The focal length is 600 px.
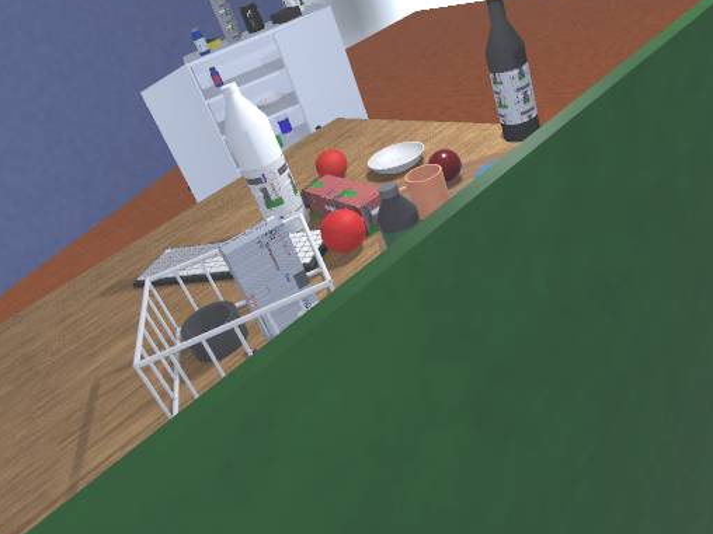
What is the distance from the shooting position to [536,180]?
0.529 m

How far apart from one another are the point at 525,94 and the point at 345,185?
0.401 metres

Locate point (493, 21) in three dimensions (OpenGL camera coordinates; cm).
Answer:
(26.1, 46.9, -114.5)

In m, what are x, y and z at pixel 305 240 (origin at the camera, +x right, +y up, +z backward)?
(-0.098, 0.051, -1.153)

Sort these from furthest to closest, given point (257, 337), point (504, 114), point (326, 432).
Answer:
point (504, 114)
point (257, 337)
point (326, 432)

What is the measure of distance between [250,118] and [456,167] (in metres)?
0.402

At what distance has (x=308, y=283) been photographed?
0.888 meters

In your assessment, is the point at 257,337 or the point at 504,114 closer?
the point at 257,337

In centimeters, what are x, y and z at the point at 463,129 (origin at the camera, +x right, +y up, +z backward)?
(25.0, 32.0, -140.1)

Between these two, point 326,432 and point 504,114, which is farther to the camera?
point 504,114

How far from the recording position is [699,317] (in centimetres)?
83.8

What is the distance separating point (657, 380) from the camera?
0.789 metres

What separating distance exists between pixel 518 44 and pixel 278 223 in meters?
0.639

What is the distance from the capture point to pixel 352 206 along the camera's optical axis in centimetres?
110.2

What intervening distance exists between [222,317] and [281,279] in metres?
0.194

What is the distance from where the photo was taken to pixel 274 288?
86.3 centimetres

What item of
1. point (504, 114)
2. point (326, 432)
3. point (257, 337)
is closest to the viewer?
point (326, 432)

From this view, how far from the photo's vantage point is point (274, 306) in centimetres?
79.2

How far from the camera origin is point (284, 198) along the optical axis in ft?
3.932

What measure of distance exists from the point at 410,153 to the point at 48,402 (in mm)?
871

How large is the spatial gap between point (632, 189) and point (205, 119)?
2.421m

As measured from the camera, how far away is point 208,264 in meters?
1.211
